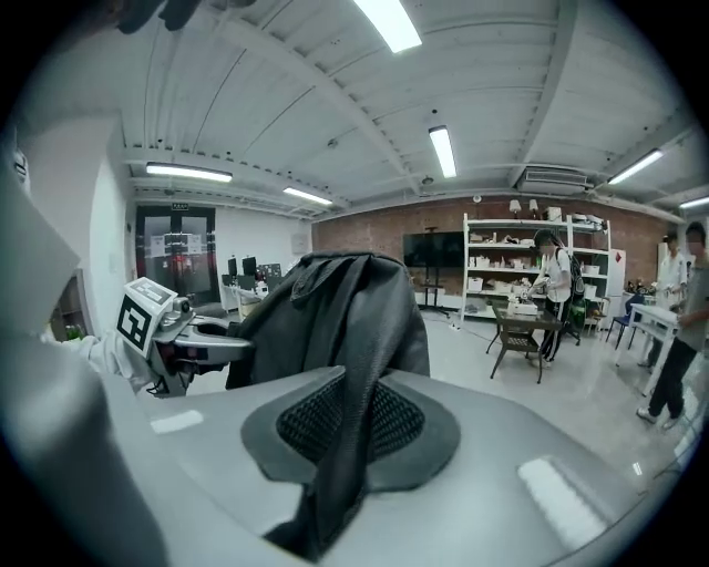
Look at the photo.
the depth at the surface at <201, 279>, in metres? 3.162 m
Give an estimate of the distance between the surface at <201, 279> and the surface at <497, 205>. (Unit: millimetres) 6848 mm
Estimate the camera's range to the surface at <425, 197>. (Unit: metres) 3.404 m
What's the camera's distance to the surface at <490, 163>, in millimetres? 2016 mm
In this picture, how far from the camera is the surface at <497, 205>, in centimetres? 265.4 cm
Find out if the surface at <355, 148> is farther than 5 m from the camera No
